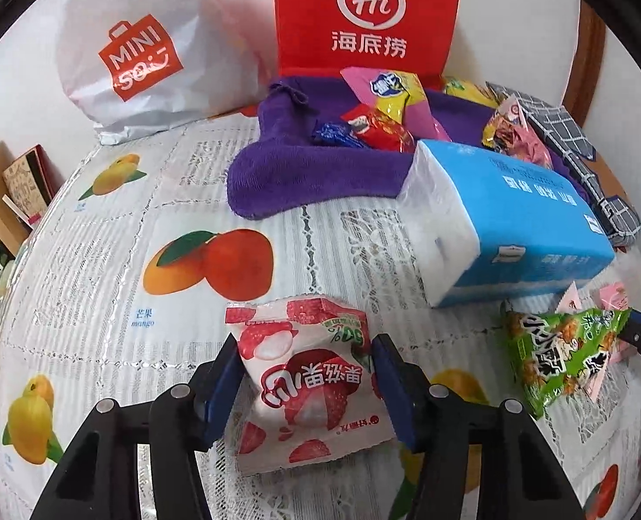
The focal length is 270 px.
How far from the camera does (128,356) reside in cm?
10.9

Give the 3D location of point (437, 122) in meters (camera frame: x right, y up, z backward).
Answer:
(0.126, 0.149, -0.243)

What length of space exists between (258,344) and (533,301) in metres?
0.176

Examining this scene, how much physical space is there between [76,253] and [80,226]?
0.036m

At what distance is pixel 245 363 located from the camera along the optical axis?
0.092 m

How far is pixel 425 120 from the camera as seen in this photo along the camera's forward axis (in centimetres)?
22.8

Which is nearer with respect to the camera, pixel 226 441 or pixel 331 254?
pixel 226 441

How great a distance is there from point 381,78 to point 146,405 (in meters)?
0.303

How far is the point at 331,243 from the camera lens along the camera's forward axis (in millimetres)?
161

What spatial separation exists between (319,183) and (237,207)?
0.056m

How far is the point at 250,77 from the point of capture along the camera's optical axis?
0.276 metres

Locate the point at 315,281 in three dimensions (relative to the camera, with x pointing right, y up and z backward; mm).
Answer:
(-3, -12, -144)

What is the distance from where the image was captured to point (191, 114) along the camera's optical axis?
267mm

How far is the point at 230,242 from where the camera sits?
158 mm

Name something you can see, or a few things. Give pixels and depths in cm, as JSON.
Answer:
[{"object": "lychee packet", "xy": [308, 386], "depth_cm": 8.6}]

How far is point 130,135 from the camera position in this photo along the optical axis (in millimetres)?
254

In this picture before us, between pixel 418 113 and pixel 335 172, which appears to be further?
pixel 418 113

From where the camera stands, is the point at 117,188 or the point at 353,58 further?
the point at 353,58
